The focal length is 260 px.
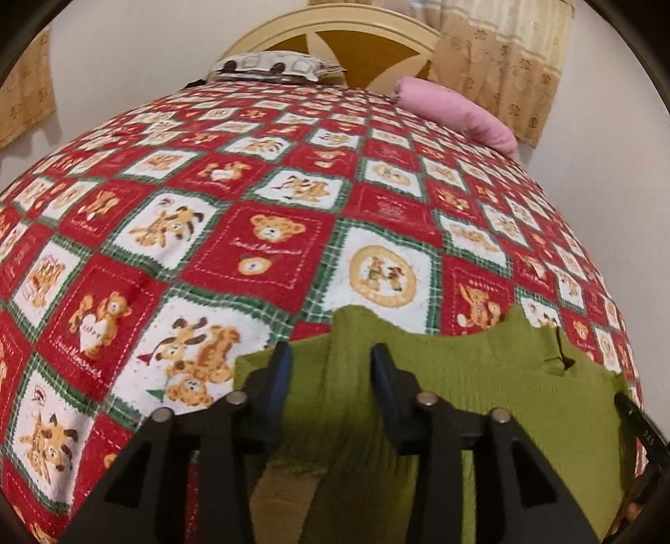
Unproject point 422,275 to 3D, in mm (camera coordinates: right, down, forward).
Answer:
(70, -7, 182)

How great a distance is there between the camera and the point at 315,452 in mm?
90

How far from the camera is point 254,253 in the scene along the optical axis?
16.5cm

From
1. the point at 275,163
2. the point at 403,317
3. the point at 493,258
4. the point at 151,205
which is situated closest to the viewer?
the point at 403,317

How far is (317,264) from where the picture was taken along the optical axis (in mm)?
168

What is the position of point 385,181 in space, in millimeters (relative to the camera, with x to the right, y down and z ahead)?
(68, -124, 282)

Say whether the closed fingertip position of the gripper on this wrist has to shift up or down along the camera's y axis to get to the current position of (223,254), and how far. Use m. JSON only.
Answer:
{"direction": "up", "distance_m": 0.056}

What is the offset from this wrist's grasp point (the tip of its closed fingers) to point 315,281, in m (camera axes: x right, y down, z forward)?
(-0.008, -0.038, 0.028)

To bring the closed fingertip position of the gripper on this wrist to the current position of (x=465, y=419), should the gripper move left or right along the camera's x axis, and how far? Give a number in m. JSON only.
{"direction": "right", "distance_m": 0.045}

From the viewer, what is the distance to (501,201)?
363mm

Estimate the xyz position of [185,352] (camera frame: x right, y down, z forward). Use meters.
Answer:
(-0.072, 0.034, 0.112)

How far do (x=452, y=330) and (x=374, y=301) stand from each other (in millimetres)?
57

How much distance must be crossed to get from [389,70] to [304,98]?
0.73 metres

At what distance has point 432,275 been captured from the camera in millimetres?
184

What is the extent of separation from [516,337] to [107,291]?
0.29 metres

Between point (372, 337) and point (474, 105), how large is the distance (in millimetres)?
1078

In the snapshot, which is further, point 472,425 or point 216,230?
point 216,230

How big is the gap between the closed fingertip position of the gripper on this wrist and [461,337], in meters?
0.08

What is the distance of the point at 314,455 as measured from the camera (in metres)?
0.09

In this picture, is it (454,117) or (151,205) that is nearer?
(151,205)

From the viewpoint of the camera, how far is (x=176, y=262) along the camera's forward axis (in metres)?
0.15

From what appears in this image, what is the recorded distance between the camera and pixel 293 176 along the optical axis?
24.8 cm

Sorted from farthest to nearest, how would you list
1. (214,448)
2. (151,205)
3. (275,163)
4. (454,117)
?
(454,117)
(275,163)
(151,205)
(214,448)

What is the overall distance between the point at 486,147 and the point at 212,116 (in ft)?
2.96

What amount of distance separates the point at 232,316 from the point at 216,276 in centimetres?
3.3

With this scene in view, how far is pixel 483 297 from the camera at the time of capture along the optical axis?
182 millimetres
